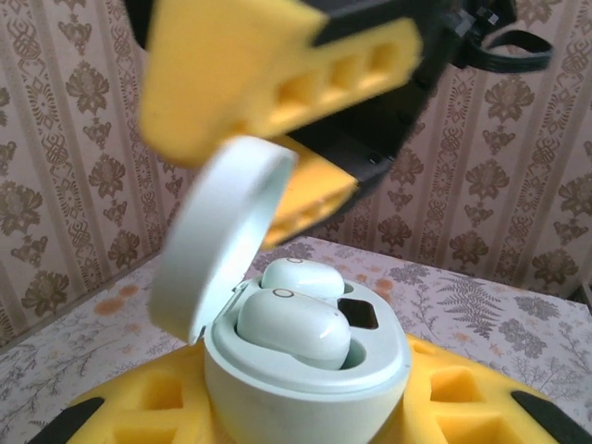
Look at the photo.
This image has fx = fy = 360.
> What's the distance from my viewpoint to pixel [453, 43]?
0.10 m
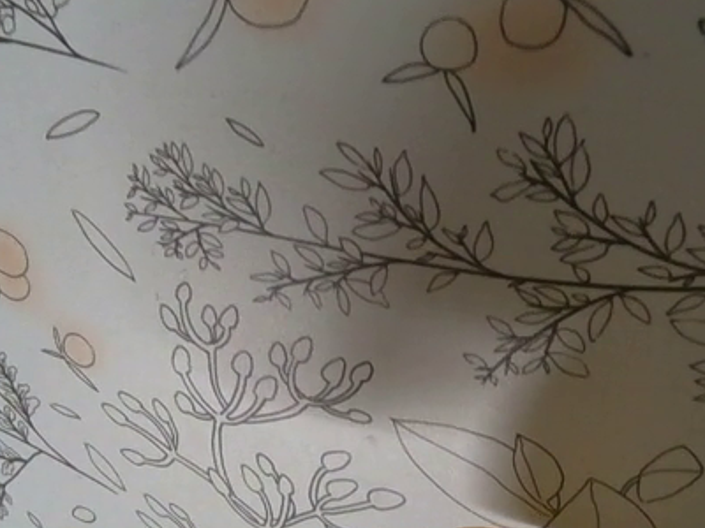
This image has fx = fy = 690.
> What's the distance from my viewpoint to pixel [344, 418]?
0.10 m
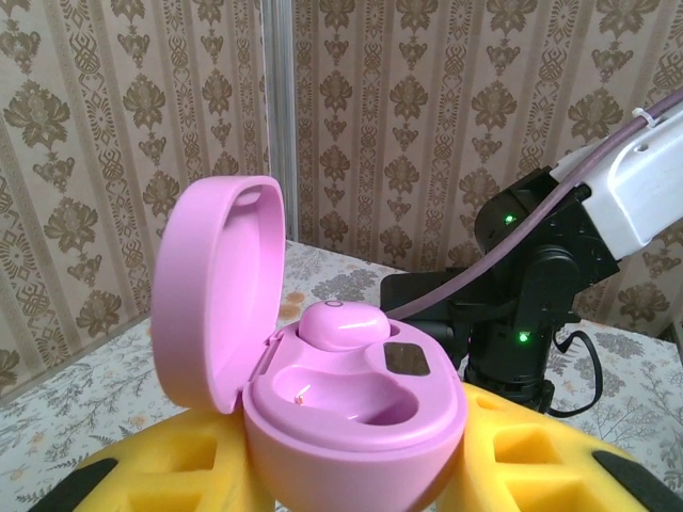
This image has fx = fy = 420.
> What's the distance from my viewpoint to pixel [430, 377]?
0.08 m
